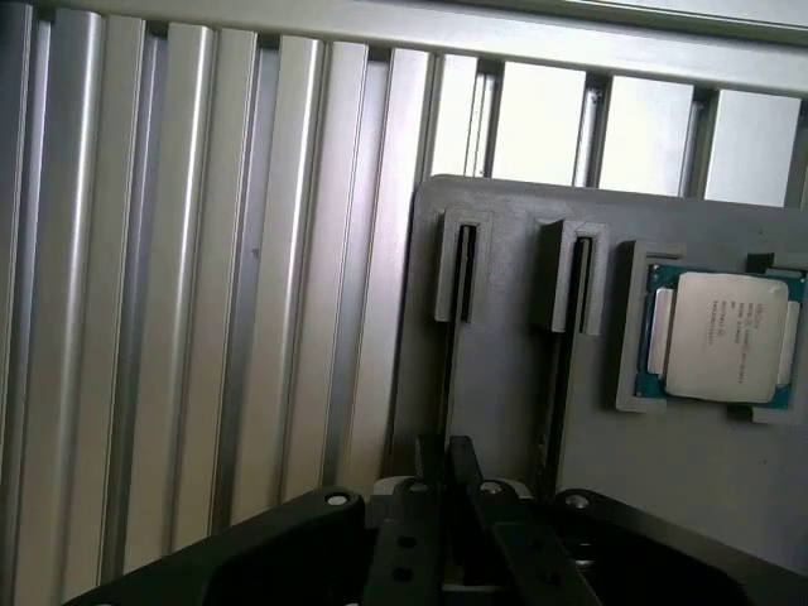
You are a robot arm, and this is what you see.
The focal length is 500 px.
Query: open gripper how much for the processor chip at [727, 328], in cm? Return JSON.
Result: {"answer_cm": 3.8}
